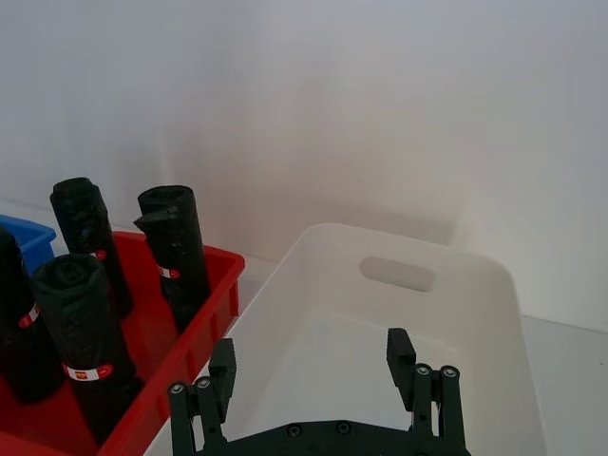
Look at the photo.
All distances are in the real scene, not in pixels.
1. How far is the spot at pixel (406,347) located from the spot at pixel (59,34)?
about 20.8 inches
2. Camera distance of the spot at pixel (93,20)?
about 16.7 inches
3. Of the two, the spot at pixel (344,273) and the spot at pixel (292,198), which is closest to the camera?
the spot at pixel (344,273)
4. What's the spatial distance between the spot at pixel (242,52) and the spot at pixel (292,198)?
about 6.8 inches
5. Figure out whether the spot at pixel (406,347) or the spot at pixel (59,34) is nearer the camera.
the spot at pixel (406,347)
